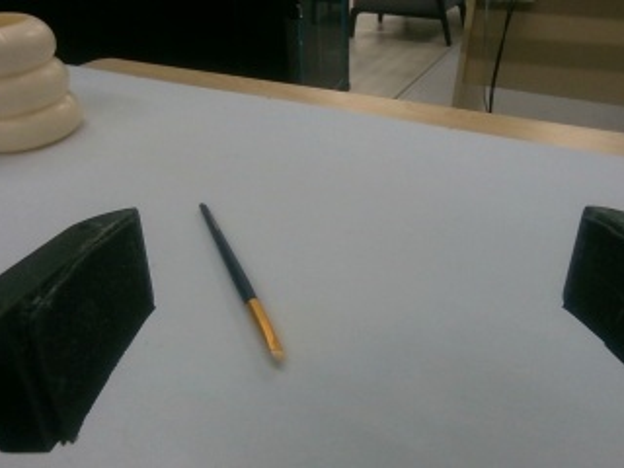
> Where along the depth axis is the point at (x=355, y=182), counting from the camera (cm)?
~32.4 cm
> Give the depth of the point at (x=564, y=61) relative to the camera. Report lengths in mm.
~1334 mm
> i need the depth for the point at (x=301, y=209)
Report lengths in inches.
~11.8 in
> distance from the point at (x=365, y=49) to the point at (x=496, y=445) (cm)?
~332.1 cm
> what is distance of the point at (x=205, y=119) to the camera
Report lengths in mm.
~434 mm
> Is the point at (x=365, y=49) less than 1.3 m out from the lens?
Nope
